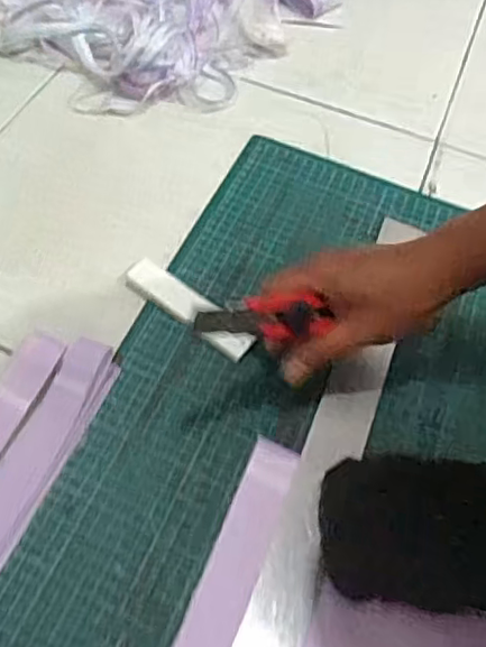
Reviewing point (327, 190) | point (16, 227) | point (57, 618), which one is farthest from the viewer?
point (327, 190)

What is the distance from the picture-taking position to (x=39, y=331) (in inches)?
19.61

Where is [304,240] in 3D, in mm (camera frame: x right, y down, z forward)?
(54, -76, 597)

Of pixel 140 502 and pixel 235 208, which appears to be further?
pixel 235 208

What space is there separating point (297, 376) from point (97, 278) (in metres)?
0.191

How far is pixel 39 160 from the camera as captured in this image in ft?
1.996

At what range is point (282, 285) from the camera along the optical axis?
47.0 cm

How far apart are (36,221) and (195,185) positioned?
156mm

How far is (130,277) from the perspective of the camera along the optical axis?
54.2 centimetres

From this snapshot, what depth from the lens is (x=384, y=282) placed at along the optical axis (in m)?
0.459

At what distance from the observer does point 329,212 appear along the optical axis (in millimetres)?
620

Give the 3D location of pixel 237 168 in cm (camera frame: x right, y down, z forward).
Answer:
(-0.5, -15.1, 63.0)

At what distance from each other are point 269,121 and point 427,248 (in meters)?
0.284

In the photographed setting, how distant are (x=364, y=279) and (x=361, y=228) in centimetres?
16.2

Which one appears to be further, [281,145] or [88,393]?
[281,145]

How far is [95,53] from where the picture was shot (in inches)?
26.73

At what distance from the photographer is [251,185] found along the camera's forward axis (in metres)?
0.621

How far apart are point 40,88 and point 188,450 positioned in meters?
0.418

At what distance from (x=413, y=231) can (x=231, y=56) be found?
0.928 feet

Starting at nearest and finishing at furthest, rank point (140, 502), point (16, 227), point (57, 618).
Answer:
point (57, 618), point (140, 502), point (16, 227)

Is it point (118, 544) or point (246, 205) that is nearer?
point (118, 544)

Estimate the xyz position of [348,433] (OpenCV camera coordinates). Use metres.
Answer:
(0.073, 0.076, 0.498)

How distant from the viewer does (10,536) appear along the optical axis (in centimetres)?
43.7
